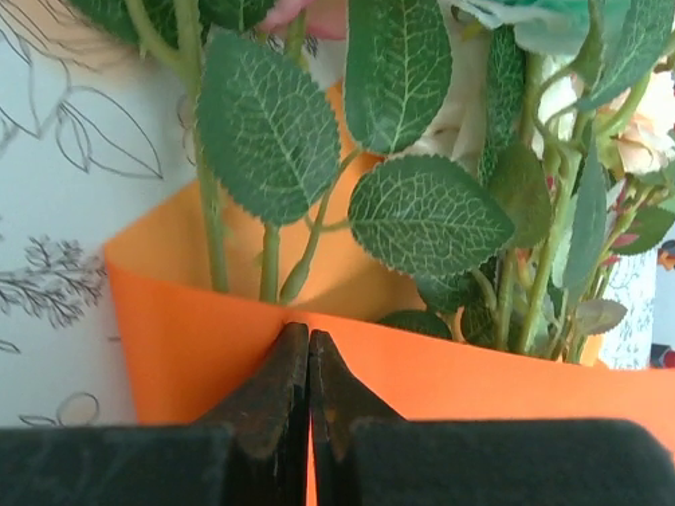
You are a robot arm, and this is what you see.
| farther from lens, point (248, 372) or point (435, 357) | point (435, 357) |
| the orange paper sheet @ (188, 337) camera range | 11 centimeters |
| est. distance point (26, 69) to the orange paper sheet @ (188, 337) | 6 centimeters |
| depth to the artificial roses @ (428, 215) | 13 centimeters |
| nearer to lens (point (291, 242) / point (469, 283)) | point (291, 242) |
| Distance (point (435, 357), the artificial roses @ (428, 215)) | 5 centimeters |
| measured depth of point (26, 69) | 10 centimeters |
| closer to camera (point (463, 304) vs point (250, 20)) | point (250, 20) |
